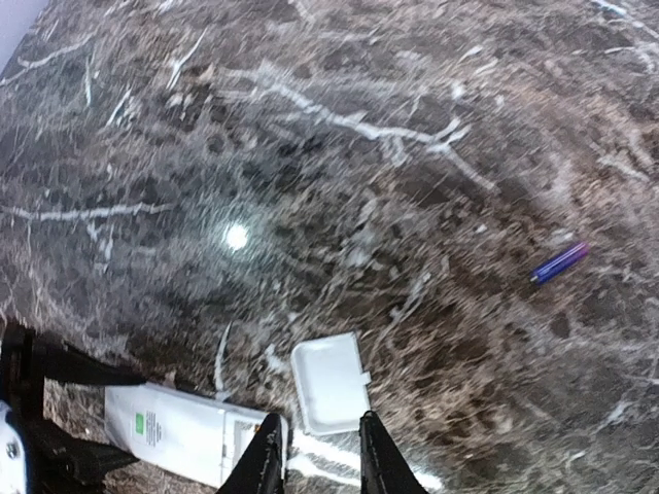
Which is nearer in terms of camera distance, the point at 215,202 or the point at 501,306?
the point at 501,306

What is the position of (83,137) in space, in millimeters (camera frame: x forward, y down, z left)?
(283, -109, 232)

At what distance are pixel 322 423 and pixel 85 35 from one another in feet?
1.668

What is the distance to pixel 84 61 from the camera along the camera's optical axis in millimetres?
315

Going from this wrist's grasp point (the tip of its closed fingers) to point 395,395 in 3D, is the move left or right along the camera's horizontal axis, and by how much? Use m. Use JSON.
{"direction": "right", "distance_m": 0.043}

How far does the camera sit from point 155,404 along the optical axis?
0.646 ft

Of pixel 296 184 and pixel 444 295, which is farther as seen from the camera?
pixel 296 184

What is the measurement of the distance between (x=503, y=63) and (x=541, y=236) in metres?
0.134

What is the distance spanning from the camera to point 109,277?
0.793ft

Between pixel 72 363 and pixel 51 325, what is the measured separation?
0.131 meters

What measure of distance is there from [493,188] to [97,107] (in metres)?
0.359

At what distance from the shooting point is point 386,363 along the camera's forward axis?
0.632ft

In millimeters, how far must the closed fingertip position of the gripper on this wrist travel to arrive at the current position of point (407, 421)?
113

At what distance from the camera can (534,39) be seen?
0.702 ft

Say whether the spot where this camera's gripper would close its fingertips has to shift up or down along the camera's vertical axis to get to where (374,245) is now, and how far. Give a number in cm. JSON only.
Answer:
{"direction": "up", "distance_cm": 5.3}

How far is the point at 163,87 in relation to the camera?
0.271 metres

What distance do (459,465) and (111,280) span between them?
274mm

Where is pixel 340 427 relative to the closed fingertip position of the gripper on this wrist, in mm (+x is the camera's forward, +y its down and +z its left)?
(94, 52, -12)

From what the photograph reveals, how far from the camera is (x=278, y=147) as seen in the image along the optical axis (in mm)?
233

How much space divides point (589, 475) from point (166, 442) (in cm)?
27.8

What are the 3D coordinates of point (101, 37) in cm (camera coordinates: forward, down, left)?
(32.0, -25.6, 26.6)

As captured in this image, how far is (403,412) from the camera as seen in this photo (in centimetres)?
18.5

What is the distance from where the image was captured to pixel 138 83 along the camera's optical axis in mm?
280

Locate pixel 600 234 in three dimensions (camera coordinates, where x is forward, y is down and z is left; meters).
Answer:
(0.179, -0.009, -0.183)
